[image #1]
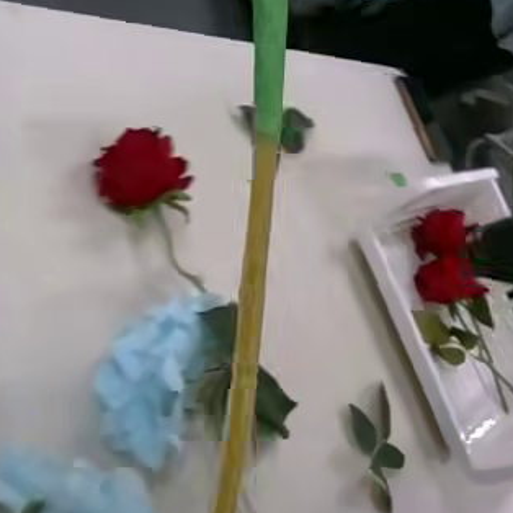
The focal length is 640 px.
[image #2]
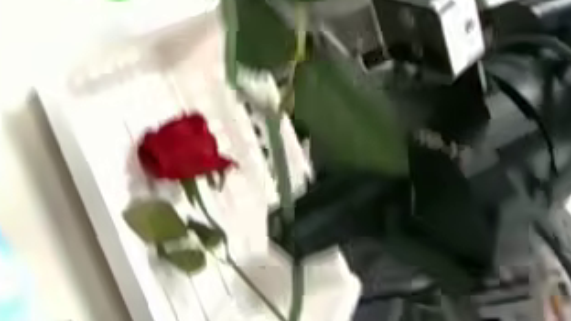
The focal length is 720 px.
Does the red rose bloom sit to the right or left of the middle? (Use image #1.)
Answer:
right
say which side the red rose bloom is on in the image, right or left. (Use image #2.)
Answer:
left
